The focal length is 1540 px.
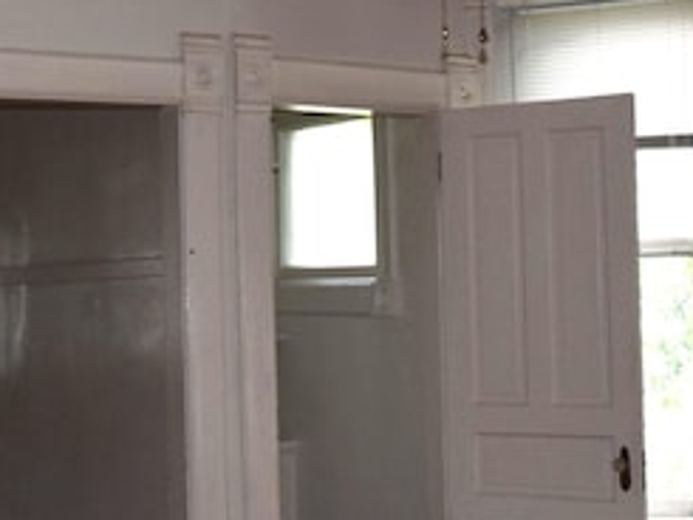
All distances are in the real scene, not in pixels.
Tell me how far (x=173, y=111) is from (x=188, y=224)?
0.39 m

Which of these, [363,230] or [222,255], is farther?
[363,230]

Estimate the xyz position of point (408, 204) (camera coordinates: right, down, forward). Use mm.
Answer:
(243, -216, 5989)

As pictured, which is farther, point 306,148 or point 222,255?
point 306,148

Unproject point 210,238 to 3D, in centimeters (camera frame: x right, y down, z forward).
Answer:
(-46, -7, 522)

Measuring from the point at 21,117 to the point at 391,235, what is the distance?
1.75m

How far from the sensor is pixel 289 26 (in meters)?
5.46

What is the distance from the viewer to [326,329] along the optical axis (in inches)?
261

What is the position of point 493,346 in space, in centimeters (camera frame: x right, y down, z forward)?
(54, 32, 565)

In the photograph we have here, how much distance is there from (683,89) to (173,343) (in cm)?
213

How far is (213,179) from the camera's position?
17.2 feet

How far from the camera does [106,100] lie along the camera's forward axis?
503 cm

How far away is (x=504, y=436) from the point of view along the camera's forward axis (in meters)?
5.62

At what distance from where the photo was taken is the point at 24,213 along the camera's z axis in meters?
6.59

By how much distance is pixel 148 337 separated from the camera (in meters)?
5.58

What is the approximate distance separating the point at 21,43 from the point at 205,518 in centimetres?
168

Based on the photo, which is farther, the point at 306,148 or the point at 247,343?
the point at 306,148

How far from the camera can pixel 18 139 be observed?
21.8 ft

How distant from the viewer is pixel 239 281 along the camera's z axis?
5273 mm

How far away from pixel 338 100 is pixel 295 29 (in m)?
0.30

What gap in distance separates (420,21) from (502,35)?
0.37m
